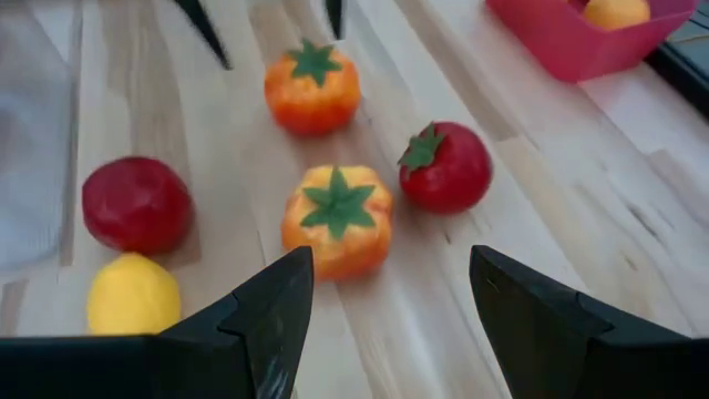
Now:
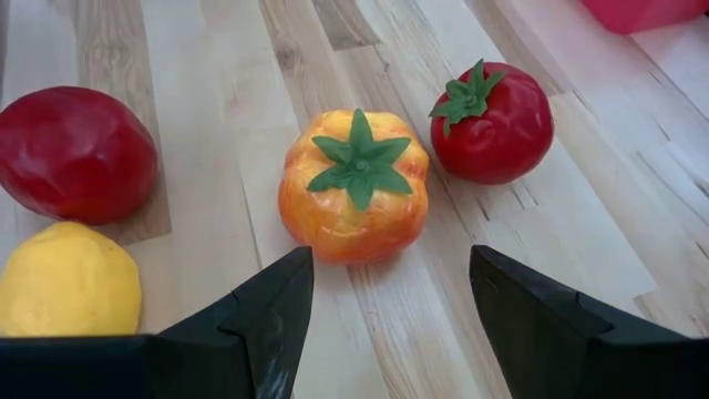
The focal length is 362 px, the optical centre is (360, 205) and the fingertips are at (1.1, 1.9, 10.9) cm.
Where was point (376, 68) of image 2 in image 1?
[361, 123]
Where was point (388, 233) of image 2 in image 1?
[360, 257]
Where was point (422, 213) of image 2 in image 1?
[387, 240]
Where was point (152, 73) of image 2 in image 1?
[186, 137]
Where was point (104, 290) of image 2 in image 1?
[157, 304]
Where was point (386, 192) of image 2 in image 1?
[356, 225]
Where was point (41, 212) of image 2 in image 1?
[113, 246]
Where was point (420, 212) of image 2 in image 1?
[384, 239]
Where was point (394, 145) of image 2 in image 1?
[363, 191]
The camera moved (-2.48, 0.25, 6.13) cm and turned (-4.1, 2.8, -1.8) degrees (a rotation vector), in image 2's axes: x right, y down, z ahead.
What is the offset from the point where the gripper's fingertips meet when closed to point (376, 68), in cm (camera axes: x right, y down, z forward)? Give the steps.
Match in image 1: (361, 123)
Lens distortion: small
Without the rotation = (361, 123) rotated by (4.1, -2.8, 1.8) degrees = (346, 95)
Shift in x = 346 - 376 = -30 px
Pixels from centre = 346 - 360 = -14 px
Depth = (focal length * move right - pixels from centre * move ahead) / shift = (362 * (-2.48) - (-14) * 6.13) / (-30) = (-897.76 - (-85.82)) / (-30) = -811.94 / (-30) = 27.1 cm
Right of the camera = (x - centre x) * depth / focal length = (376 - 360) * 27.1 / 362 = 1.2 cm
Down from the camera = (y - centre y) * depth / focal length = (68 - 205) * 27.1 / 362 = -10.3 cm
Offset = (right, down, depth) - fingertips = (1.2, -10.3, 27.1) - (1.1, 1.9, 10.9) = (0.1, -12.2, 16.2) cm
Is that point where the fingertips would close? no
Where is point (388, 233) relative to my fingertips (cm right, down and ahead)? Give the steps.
Match in image 1: (360, 257)
Lens distortion: small
Without the rotation = (360, 257) rotated by (4.1, -2.8, 1.8) degrees = (341, 231)
Shift in x = 341 - 388 = -47 px
Pixels from centre = 341 - 360 = -19 px
Depth = (focal length * move right - pixels from centre * move ahead) / shift = (362 * (-2.48) - (-19) * 6.13) / (-47) = (-897.76 - (-116.47)) / (-47) = -781.29 / (-47) = 16.6 cm
Right of the camera = (x - centre x) * depth / focal length = (388 - 360) * 16.6 / 362 = 1.3 cm
Down from the camera = (y - centre y) * depth / focal length = (233 - 205) * 16.6 / 362 = 1.3 cm
Offset = (right, down, depth) - fingertips = (1.3, 1.3, 16.6) - (1.1, 1.9, 10.9) = (0.2, -0.6, 5.7) cm
Is that point where the fingertips would close? no
